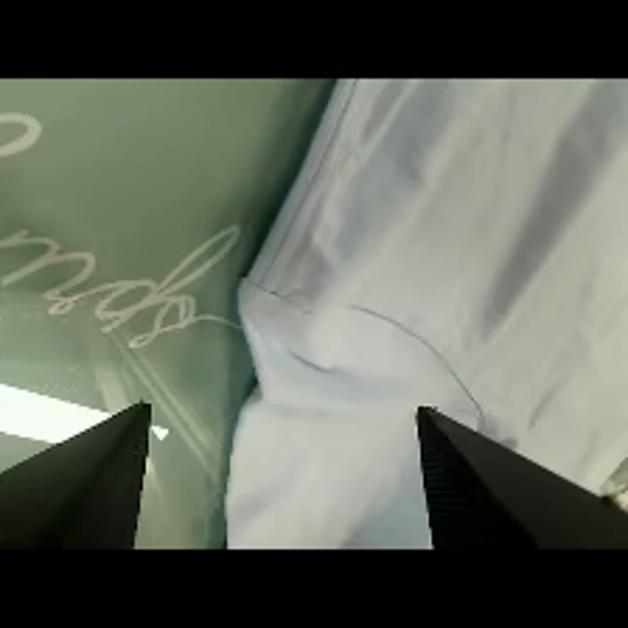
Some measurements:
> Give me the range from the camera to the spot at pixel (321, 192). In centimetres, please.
It's roughly 20.8 cm from the lens.
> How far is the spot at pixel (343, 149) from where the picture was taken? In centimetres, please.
Looks like 20.5 cm.
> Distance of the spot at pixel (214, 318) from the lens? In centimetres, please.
I'd estimate 20.6 cm.
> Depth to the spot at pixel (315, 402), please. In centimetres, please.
26.7 cm or so.
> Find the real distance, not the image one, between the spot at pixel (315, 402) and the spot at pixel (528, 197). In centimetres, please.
~12.7 cm
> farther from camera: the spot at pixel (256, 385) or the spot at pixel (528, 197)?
The spot at pixel (528, 197) is deeper.
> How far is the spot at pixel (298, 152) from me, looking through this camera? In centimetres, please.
Somewhere near 18.9 cm.
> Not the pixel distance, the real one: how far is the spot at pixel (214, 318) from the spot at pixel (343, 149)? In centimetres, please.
It comes to 6.5 cm.
